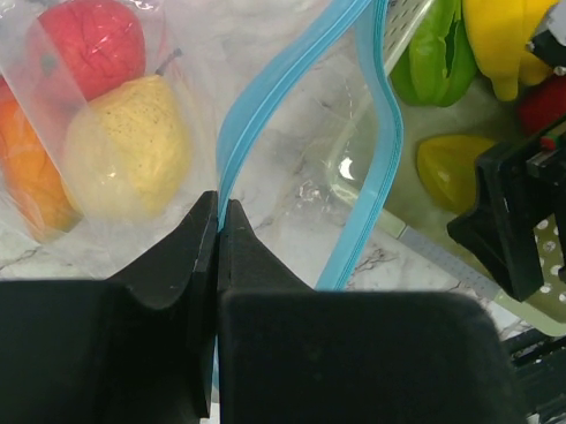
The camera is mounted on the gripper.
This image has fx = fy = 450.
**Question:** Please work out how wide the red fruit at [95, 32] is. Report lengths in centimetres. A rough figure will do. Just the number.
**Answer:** 6

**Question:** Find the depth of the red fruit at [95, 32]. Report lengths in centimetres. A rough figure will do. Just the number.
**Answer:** 25

